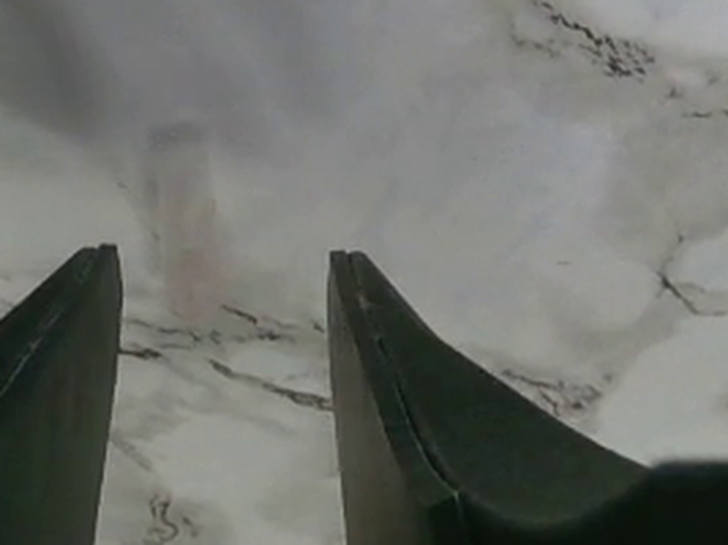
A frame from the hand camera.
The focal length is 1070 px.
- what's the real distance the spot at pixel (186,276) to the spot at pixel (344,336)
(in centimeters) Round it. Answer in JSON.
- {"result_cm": 7}
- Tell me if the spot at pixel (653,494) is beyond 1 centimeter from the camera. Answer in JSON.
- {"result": true}
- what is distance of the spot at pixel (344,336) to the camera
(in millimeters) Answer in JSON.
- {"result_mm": 117}
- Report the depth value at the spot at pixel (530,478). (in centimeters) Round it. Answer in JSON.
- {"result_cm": 8}
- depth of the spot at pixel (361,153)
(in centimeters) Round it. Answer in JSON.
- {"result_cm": 17}
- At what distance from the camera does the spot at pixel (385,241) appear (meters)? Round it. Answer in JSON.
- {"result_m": 0.19}
